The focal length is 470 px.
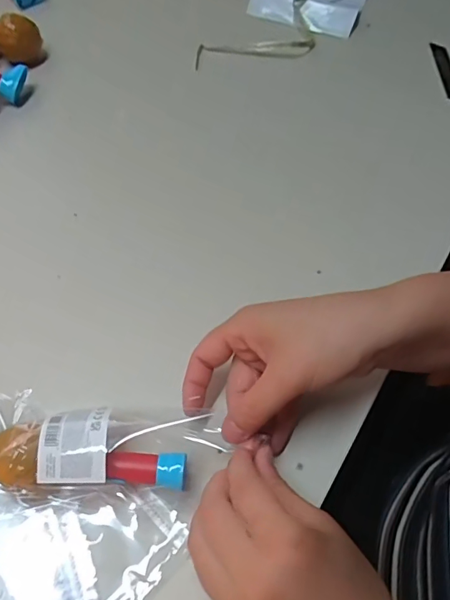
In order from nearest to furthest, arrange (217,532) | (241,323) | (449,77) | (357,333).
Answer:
1. (217,532)
2. (357,333)
3. (241,323)
4. (449,77)

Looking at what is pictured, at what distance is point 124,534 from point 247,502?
102mm

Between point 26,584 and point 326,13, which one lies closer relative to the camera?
point 26,584

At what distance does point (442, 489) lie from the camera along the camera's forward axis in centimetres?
35.8

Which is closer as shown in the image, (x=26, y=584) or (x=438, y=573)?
(x=26, y=584)

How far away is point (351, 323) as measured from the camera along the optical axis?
0.28m

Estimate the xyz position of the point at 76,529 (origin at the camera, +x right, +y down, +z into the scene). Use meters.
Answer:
(-0.096, 0.150, 0.283)

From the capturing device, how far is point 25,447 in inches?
10.53

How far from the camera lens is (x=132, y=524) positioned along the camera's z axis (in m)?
0.29

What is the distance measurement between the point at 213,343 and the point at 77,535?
15.2cm

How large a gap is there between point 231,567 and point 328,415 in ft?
0.45

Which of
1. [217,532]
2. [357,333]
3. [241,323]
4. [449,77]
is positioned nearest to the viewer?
[217,532]

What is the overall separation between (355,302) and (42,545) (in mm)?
246

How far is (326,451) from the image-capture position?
1.060 ft

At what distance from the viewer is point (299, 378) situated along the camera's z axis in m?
0.27

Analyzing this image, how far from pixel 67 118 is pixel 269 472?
1.487 ft

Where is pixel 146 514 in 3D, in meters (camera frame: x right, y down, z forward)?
(-0.051, 0.142, 0.292)

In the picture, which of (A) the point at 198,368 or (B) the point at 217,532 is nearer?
(B) the point at 217,532

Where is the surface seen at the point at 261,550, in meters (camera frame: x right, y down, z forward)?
(0.017, 0.120, 0.215)

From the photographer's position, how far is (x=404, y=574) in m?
0.34

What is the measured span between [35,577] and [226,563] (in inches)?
5.01

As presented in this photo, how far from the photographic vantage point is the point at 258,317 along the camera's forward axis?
297 mm

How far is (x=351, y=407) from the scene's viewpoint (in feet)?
1.08
